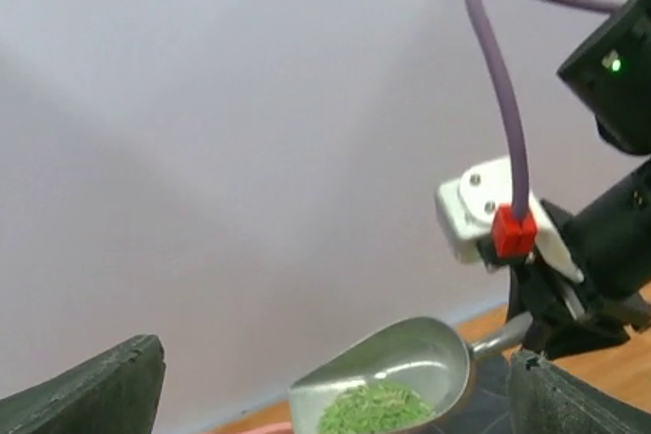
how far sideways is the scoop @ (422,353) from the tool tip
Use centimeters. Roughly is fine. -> right: 6
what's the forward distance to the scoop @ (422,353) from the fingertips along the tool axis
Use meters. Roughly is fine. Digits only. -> 0.17
